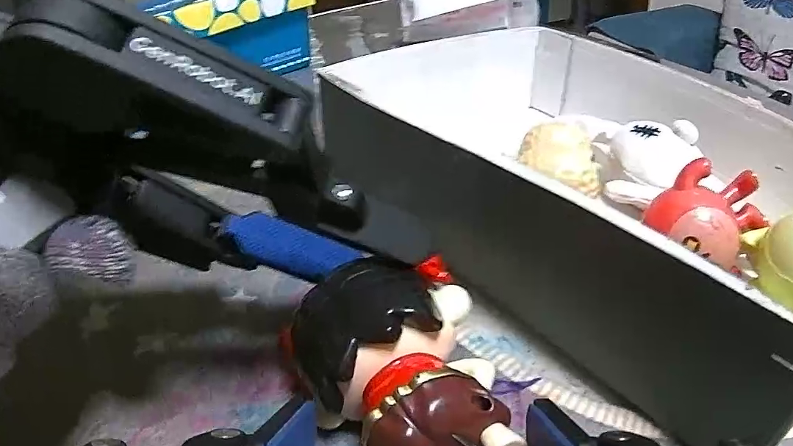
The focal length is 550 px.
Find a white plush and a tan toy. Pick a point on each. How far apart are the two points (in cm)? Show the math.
White plush: pixel (647, 150), depth: about 26.8 cm
Tan toy: pixel (559, 150), depth: about 27.0 cm
Difference across the image: about 4.9 cm
Depth difference = 27.0 - 26.8 = 0.2 cm
Distance = sqrt(difference across the image^2 + depth difference^2) = sqrt(4.9^2 + 0.2^2) = 4.9 cm
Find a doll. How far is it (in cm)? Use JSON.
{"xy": [397, 356], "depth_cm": 16.4}
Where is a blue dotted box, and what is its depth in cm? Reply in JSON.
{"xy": [250, 18], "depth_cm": 42.8}
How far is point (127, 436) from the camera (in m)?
0.189
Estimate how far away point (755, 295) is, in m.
0.135
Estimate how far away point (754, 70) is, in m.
1.233
